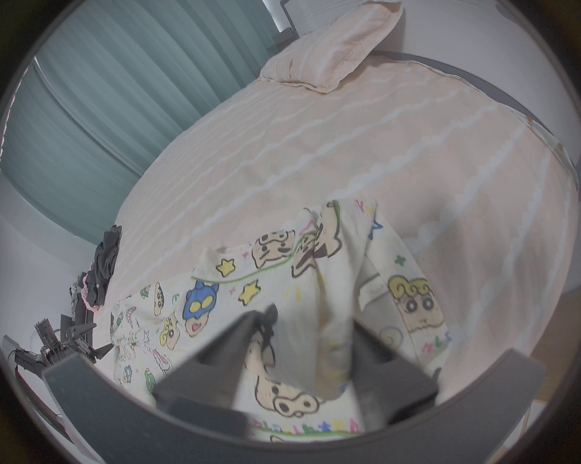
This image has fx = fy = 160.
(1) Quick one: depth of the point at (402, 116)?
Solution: 164 mm
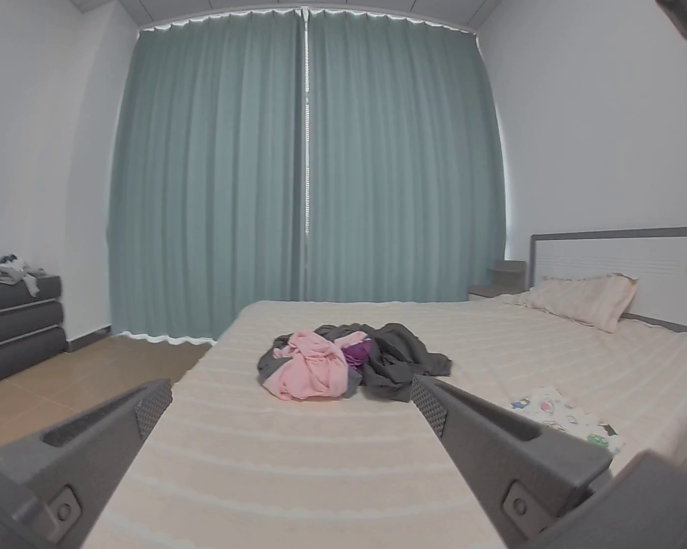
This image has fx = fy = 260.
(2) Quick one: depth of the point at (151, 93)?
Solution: 1425 mm
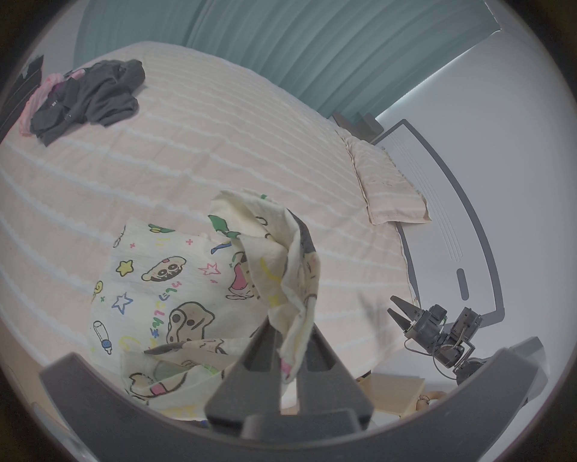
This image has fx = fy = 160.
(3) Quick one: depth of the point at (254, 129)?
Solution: 436 mm
